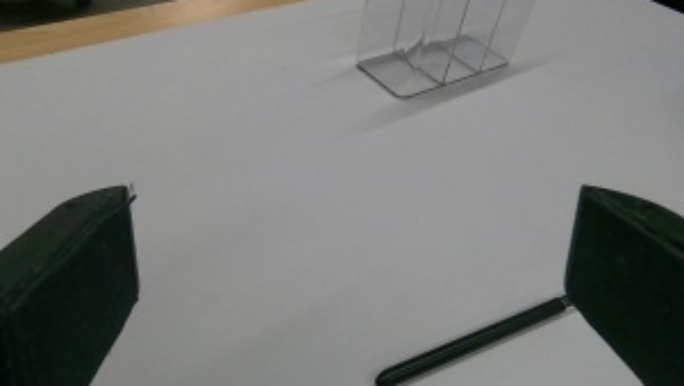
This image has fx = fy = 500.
Depth reading at the spot at column 44, row 346 in centimeters? Number only.
Answer:
6.1
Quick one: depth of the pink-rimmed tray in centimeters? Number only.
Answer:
No pink-rimmed tray visible
Depth estimate for the spot at column 557, row 91, please. [centimeters] Number only.
Answer:
40.4
Point to the pen, then give the depth in centimeters.
Answer:
column 471, row 343, 22.7 centimeters
Can you see the organizer? Answer yes or no.
Answer:
Yes
